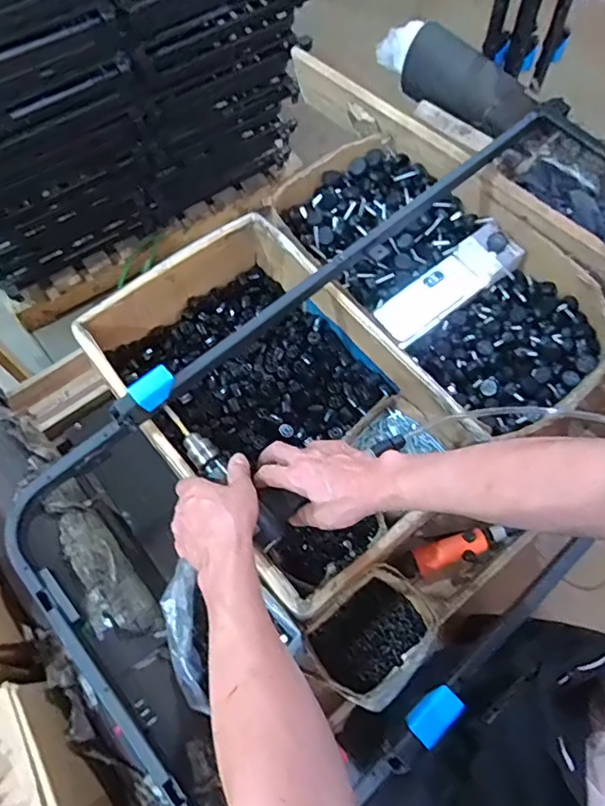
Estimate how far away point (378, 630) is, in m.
0.728
